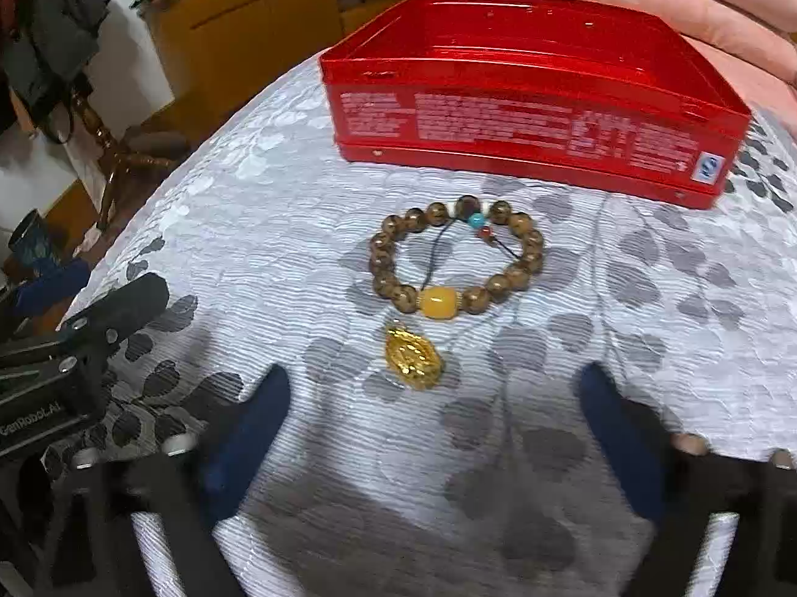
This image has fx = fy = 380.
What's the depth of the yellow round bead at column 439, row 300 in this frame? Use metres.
about 0.146m
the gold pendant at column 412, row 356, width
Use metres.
about 0.017m
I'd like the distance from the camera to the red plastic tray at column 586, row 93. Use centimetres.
about 15.5cm
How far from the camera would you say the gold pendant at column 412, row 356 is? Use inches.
about 5.4in
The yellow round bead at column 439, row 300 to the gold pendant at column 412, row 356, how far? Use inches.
about 1.0in
